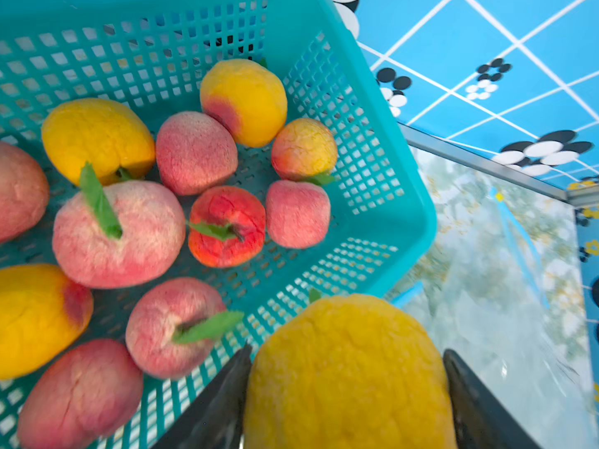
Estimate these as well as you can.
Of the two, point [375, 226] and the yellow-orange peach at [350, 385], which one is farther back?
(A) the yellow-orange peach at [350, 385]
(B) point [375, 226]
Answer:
(B)
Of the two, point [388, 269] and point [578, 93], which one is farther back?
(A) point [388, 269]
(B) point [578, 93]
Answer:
(B)
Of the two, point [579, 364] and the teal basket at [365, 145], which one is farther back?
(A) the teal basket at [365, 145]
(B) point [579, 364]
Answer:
(B)
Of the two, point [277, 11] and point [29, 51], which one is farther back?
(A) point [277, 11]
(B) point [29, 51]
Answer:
(A)
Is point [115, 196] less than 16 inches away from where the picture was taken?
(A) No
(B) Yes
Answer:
(B)
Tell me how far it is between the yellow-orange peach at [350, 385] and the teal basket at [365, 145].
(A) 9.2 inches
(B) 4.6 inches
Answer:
(A)
